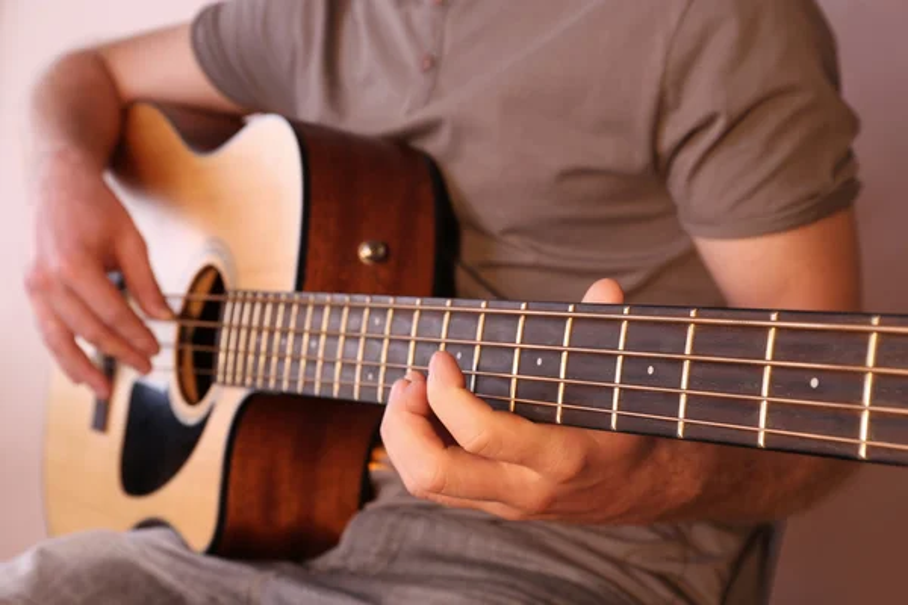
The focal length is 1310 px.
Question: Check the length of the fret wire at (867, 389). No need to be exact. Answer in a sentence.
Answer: That's around 47 millimetres.

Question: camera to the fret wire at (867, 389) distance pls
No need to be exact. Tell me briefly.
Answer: Close to 434 millimetres.

